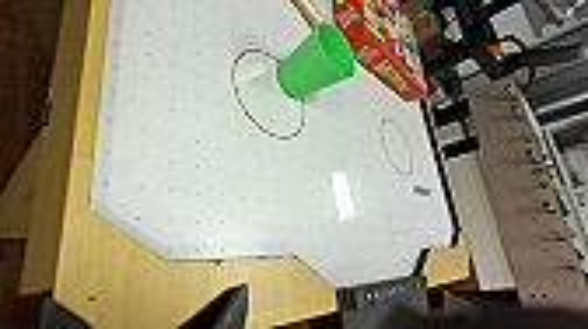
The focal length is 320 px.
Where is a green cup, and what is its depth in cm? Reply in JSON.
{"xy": [320, 64], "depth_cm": 38.5}
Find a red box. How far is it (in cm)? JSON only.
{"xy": [372, 22], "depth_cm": 61.7}
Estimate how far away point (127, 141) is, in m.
0.270
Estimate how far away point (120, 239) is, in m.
0.248
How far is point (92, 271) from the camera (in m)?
0.233
